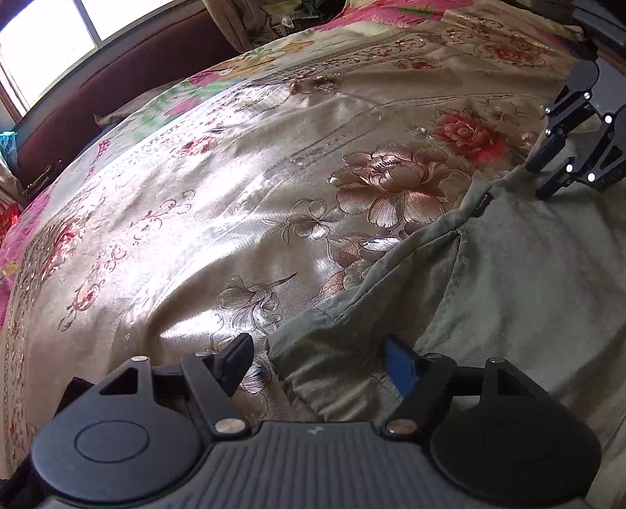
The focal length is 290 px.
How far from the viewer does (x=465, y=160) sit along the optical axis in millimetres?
228

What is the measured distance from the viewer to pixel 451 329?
147 mm

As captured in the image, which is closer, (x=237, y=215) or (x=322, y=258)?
(x=322, y=258)

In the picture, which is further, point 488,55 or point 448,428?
point 488,55

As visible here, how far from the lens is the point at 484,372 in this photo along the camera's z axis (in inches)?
3.28

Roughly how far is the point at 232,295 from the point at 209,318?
2.2 centimetres

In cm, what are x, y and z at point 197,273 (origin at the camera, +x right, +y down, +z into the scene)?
(-9.0, 0.0, 21.2)

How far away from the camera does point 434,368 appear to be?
0.293ft

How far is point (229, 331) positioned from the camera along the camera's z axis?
176mm

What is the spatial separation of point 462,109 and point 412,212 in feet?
0.645

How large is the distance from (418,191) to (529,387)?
18.3 cm

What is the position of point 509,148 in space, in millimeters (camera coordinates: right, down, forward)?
(197, -126, 227)

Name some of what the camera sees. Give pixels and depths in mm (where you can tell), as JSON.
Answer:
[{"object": "dark red headboard", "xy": [98, 102], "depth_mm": 1147}, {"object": "pink floral quilt", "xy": [391, 15]}, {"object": "floral bedspread", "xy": [234, 188], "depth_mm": 276}, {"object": "bright window", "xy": [47, 35]}]

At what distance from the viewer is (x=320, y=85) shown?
14.82 inches

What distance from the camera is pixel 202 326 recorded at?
0.597ft

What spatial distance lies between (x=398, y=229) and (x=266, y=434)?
172 mm

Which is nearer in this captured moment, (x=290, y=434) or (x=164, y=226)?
(x=290, y=434)

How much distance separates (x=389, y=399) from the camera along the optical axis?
0.132m
